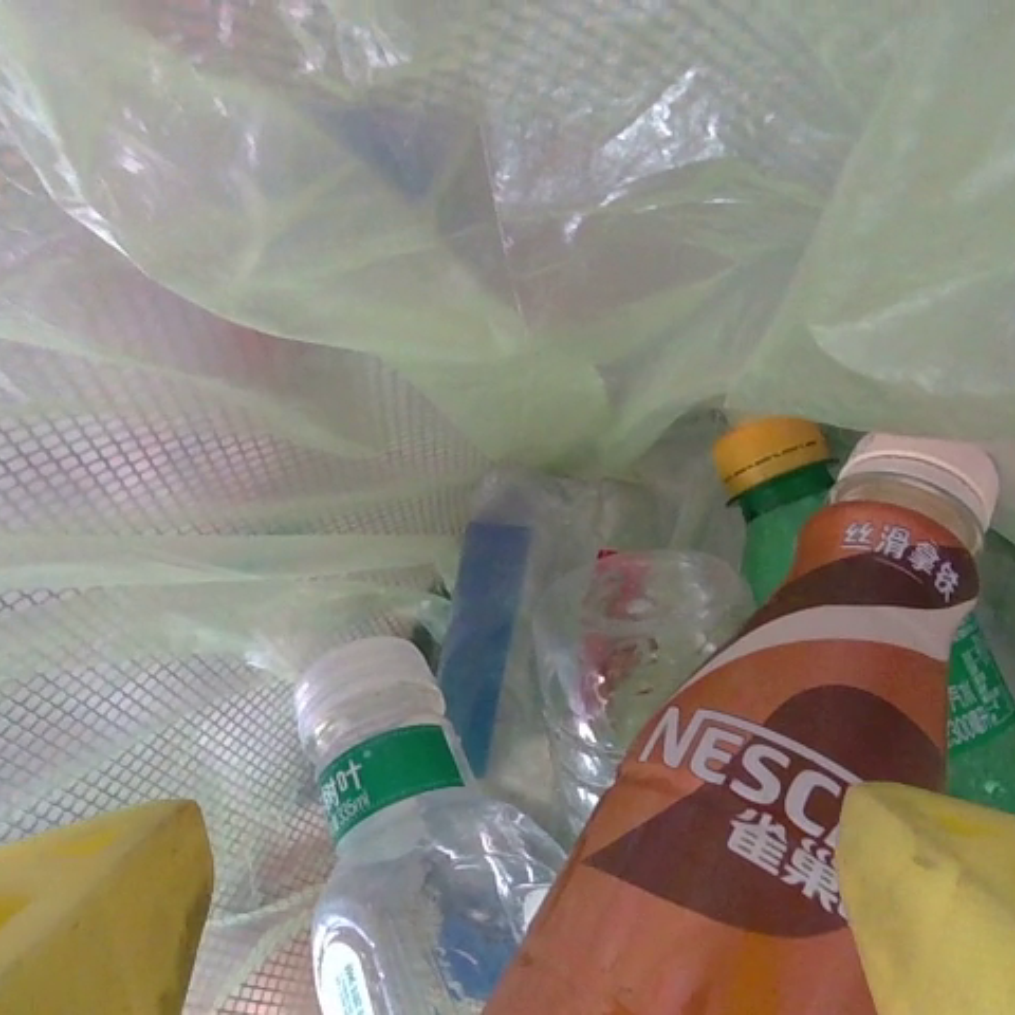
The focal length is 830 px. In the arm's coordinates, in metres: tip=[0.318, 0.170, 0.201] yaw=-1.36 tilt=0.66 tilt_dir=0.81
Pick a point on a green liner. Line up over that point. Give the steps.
Green liner: at (523, 278)
Where the gripper would land: (648, 743)
Gap right in the picture ≈ -0.015 m
Gap up in the picture ≈ 0.081 m
Picture right, in the arm's axes = (cos(yaw), sin(yaw)) = (cos(-1.36), sin(-1.36)) = (0.209, -0.978)
Picture up, in the arm's axes = (-sin(yaw), cos(yaw)) = (0.978, 0.209)
Move = gap right × picture right + gap up × picture up = -0.015 × (0.209, -0.978) + 0.081 × (0.978, 0.209) = (0.076, 0.032) m
New position = tip + move = (0.318, 0.170) + (0.076, 0.032) = (0.394, 0.202) m
Distance to move = √(0.076² + 0.032²) = 0.082 m
Lined up before the move (within 0.02 m)? 0.082 ≥ 0.02, so no
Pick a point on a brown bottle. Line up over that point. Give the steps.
Brown bottle: at (734, 785)
Where the gripper would land: (648, 743)
Gap right in the picture ≈ 0.015 m
Gap up in the picture ≈ -0.004 m
Picture right, in the arm's axes = (cos(yaw), sin(yaw)) = (cos(-1.36), sin(-1.36)) = (0.209, -0.978)
Picture up, in the arm's axes = (-sin(yaw), cos(yaw)) = (0.978, 0.209)
Move = gap right × picture right + gap up × picture up = 0.015 × (0.209, -0.978) + (-0.004) × (0.978, 0.209) = (-0.001, -0.016) m
New position = tip + move = (0.318, 0.170) + (-0.001, -0.016) = (0.317, 0.154) m
Distance to move = √((-0.001)² + (-0.016)²) = 0.016 m
Lined up before the move (within 0.02 m)? 0.016 < 0.02, so yes
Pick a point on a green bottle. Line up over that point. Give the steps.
Green bottle: at (777, 510)
Where the gripper would land: (648, 743)
Gap right in the picture ≈ 0.014 m
Gap up in the picture ≈ 0.047 m
Picture right, in the arm's axes = (cos(yaw), sin(yaw)) = (cos(-1.36), sin(-1.36)) = (0.209, -0.978)
Picture up, in the arm's axes = (-sin(yaw), cos(yaw)) = (0.978, 0.209)
Move = gap right × picture right + gap up × picture up = 0.014 × (0.209, -0.978) + 0.047 × (0.978, 0.209) = (0.049, -0.004) m
New position = tip + move = (0.318, 0.170) + (0.049, -0.004) = (0.367, 0.166) m
Distance to move = √(0.049² + (-0.004)²) = 0.049 m
Lined up before the move (within 0.02 m)? 0.049 ≥ 0.02, so no
